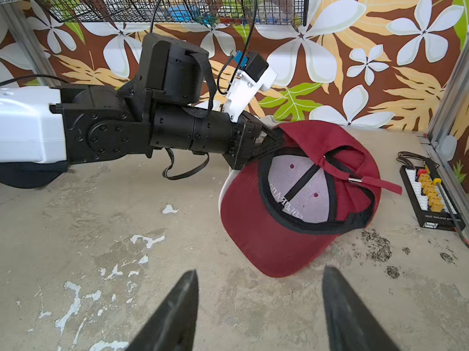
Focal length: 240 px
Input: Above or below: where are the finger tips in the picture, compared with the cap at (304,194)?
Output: The finger tips appear below the cap at (304,194) in the picture.
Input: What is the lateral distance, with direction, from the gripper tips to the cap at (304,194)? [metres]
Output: Roughly 0.085 m right.
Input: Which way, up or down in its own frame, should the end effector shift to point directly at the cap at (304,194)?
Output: Move the gripper down.
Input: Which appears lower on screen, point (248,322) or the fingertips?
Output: Point (248,322) is lower in the image.
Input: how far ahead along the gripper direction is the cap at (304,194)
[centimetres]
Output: 31.4 cm along the approach axis.
